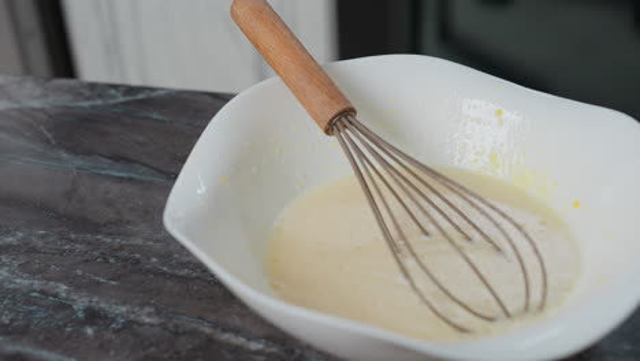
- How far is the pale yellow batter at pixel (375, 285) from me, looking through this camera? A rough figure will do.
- 0.55 metres
